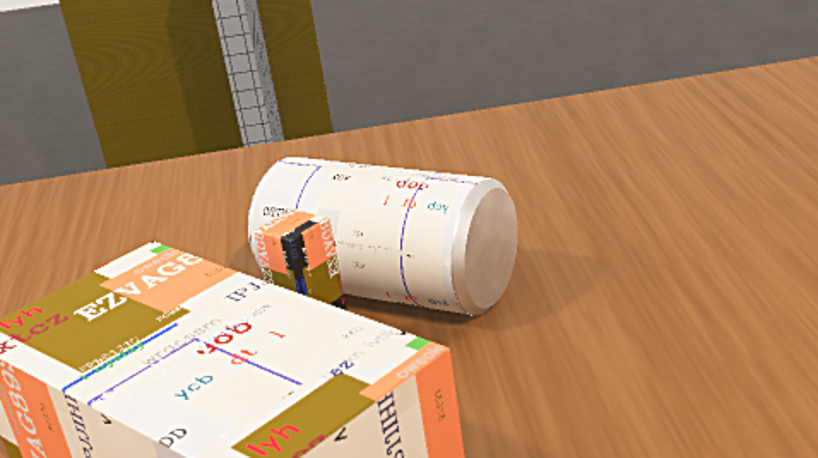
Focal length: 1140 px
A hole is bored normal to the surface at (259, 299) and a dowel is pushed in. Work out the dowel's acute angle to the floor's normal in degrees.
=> Around 0°
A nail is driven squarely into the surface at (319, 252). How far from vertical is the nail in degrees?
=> Around 90°
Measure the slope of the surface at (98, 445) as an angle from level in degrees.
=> Around 90°
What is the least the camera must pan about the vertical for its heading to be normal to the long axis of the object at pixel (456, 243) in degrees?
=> Around 29°
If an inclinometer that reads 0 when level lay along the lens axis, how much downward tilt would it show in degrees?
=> Around 26°
